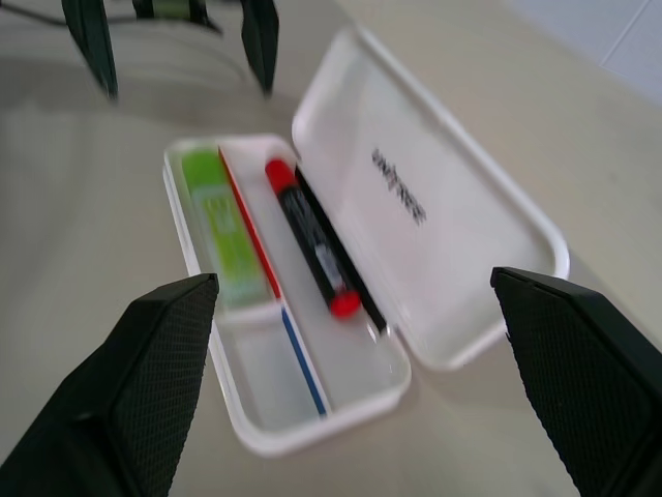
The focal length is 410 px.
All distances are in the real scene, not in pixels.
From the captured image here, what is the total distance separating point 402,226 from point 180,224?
0.133m

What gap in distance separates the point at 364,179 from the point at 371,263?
4.9cm

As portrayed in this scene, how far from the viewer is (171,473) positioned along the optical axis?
71 mm

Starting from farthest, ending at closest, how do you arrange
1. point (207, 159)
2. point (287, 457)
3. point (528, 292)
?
point (207, 159) → point (287, 457) → point (528, 292)

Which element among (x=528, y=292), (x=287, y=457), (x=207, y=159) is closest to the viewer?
(x=528, y=292)

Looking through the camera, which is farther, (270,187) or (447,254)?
(270,187)

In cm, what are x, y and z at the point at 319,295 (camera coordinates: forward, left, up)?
(24.4, 0.4, -2.8)

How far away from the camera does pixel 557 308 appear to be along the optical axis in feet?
0.248

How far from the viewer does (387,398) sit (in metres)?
0.208

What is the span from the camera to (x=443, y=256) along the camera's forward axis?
0.195 metres

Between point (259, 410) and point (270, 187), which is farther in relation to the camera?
point (270, 187)

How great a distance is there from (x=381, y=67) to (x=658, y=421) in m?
0.210

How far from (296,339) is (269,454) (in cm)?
5.6

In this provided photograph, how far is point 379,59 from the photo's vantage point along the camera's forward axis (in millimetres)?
225

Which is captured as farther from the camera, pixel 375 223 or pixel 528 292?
pixel 375 223

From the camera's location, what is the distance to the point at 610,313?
0.070 metres

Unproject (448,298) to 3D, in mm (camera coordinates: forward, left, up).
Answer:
(193, -58, -24)

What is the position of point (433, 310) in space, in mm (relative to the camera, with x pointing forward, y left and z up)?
(200, -53, -30)

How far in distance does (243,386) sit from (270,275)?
5.9 centimetres

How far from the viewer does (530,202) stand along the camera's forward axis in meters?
0.160

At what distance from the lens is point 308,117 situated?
0.886ft

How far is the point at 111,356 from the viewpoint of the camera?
0.062 meters
